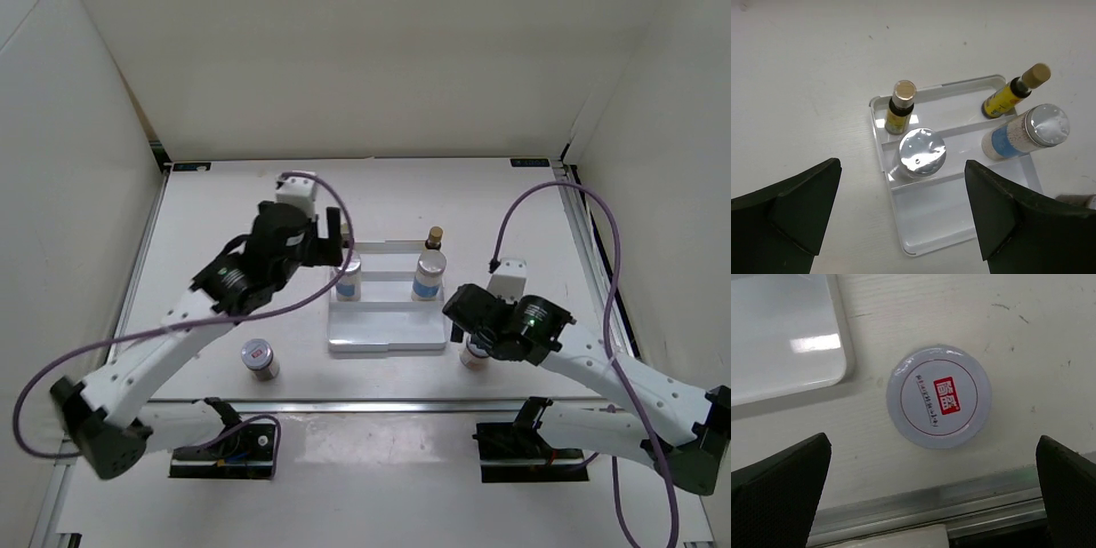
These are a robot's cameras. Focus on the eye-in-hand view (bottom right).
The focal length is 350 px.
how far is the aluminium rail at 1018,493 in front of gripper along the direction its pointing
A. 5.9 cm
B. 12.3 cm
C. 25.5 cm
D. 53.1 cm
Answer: A
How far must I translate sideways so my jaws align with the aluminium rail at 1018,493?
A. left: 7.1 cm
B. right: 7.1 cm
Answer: B
